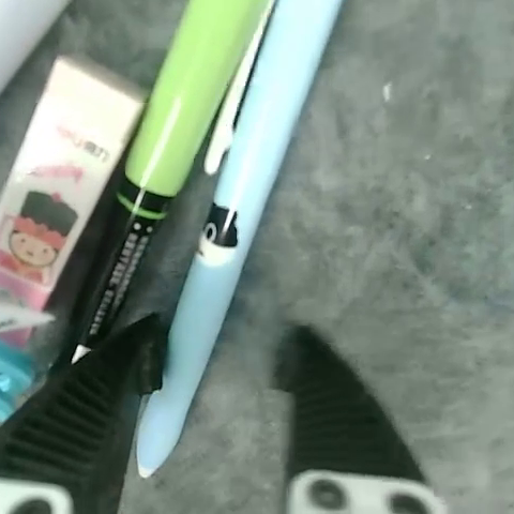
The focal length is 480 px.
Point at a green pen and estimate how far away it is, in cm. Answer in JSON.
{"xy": [184, 96], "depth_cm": 8.6}
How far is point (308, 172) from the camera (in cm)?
10.0
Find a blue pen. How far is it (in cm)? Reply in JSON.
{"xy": [247, 193], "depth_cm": 9.7}
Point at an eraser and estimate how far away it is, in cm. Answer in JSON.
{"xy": [49, 205], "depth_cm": 8.9}
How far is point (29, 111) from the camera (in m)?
0.10
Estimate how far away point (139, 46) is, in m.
0.09
